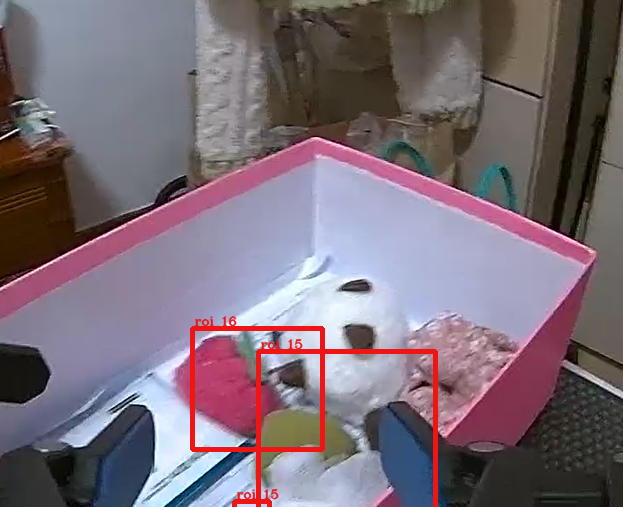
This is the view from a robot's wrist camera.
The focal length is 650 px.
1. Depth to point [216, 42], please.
About 0.971 meters.
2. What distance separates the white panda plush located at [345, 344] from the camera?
About 0.345 meters.
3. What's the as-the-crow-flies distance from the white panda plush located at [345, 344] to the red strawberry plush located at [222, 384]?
About 0.070 meters.
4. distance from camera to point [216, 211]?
About 0.391 meters.
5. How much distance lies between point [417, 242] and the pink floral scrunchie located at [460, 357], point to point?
About 0.120 meters.
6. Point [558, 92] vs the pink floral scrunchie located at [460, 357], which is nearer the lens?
The pink floral scrunchie located at [460, 357].
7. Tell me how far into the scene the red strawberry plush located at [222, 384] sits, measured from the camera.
About 0.349 meters.
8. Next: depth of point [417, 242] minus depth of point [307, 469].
About 0.123 meters.
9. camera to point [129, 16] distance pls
About 1.423 meters.
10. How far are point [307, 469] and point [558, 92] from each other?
About 1.096 meters.
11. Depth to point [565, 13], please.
About 1.102 meters.
